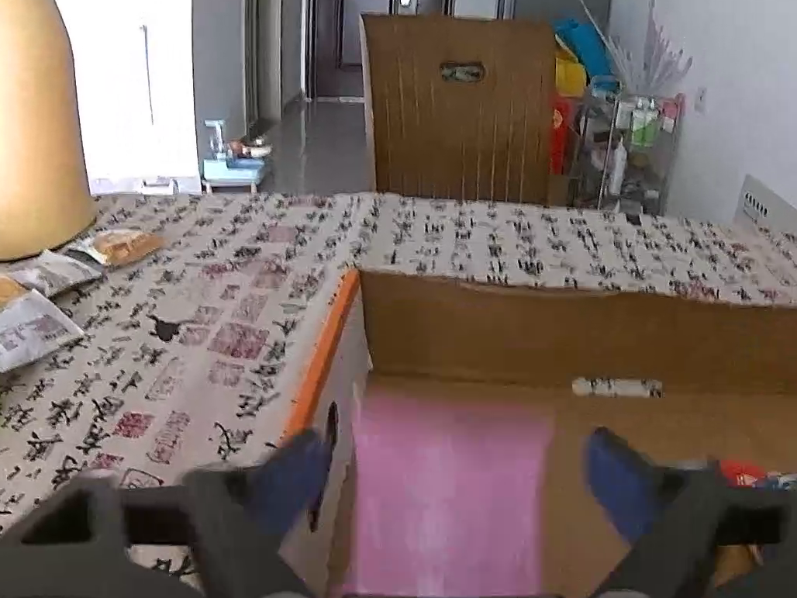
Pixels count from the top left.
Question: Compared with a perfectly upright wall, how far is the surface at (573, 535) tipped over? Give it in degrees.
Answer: 88 degrees

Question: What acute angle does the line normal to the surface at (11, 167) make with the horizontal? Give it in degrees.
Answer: 3 degrees

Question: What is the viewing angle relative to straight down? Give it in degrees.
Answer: 60 degrees

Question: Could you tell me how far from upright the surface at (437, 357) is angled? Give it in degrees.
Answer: 2 degrees

